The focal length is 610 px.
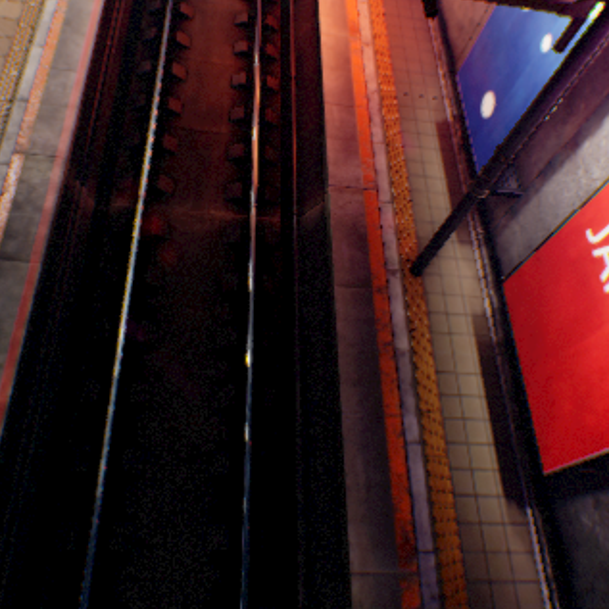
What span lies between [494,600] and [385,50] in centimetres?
1006

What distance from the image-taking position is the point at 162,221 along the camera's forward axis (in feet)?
36.2

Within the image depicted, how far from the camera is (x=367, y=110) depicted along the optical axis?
1177 centimetres

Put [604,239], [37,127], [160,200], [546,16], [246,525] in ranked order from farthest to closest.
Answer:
[160,200]
[37,127]
[246,525]
[546,16]
[604,239]

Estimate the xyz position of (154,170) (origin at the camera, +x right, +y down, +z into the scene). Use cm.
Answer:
(-292, -265, 1160)

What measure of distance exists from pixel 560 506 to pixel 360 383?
3.04 meters

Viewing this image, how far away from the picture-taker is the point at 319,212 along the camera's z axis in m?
11.2

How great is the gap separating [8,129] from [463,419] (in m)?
8.63

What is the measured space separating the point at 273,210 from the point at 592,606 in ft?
25.4

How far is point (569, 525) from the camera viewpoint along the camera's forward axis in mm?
8469

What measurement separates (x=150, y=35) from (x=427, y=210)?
732 centimetres

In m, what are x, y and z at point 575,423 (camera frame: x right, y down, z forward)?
(3.05, 1.28, 7.29)

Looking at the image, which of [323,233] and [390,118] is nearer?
[323,233]

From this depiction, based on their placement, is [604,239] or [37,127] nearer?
[604,239]

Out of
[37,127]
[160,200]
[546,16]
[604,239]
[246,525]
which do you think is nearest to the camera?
[604,239]

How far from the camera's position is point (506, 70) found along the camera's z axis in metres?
8.97

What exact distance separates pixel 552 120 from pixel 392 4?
246 inches

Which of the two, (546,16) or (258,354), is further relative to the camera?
(258,354)

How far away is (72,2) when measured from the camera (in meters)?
11.4

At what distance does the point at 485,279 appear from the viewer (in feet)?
34.6

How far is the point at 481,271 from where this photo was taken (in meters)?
10.7

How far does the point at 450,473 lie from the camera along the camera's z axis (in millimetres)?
9071

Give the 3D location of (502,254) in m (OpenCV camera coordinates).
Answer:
(3.27, -0.89, 10.27)
